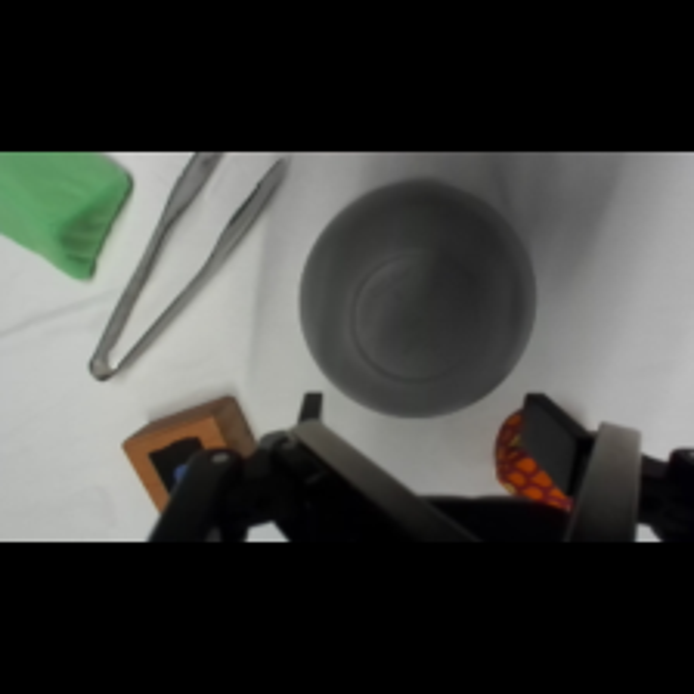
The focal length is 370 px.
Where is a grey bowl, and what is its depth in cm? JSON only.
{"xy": [416, 295], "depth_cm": 22.7}
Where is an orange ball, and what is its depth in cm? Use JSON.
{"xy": [518, 466], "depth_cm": 26.5}
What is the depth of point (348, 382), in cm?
25.5
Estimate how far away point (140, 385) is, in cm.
32.7
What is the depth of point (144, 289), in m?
0.306
